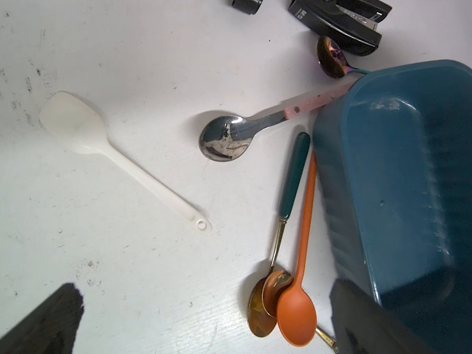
Would it be a mistake to describe the pink-handled steel spoon seen at (223, 139) as being to the left of the white plastic spoon seen at (78, 126) in this photo? Format: JSON
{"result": "yes"}

Looking through the camera, which side of the pink-handled steel spoon seen at (223, 139) does the white plastic spoon seen at (78, 126) not sit on, right or left? Format: JSON
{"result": "right"}

